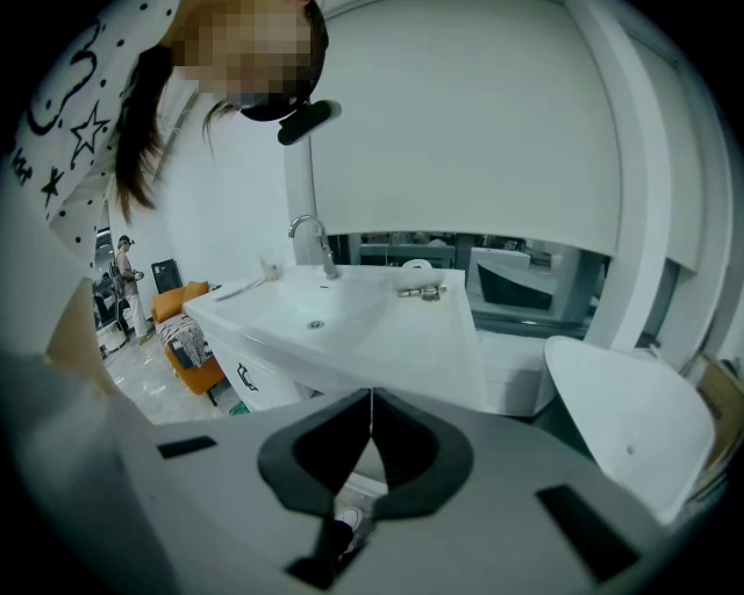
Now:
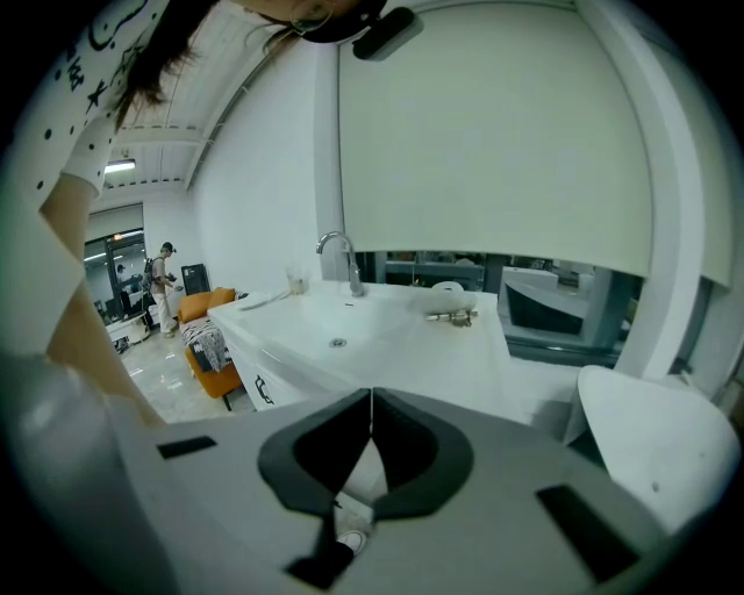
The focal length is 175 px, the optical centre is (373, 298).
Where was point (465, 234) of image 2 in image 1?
[435, 214]
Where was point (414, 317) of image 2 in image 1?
[387, 295]
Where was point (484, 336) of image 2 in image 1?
[452, 309]
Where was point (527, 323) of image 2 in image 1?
[498, 300]
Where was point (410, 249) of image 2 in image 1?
[383, 230]
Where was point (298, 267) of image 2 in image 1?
[271, 254]
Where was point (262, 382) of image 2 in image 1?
[244, 370]
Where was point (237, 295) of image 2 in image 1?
[211, 287]
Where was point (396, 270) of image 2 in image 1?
[371, 252]
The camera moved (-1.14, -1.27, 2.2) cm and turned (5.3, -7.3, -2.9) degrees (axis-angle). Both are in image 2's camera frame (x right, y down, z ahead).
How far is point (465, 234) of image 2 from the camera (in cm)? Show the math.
Match in image 1: (435, 214)
Lens distortion: too large to triangulate
Estimated depth ≈ 65.4 cm
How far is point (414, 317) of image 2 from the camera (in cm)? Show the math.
Match in image 1: (387, 295)
Lens distortion: small
With the camera's turn undone = (387, 295) rotated by (-5.3, 7.3, 2.9) degrees = (410, 313)
Parallax in x = 410 - 414 = -4 px, too small to triangulate
Estimated depth ≈ 53.7 cm
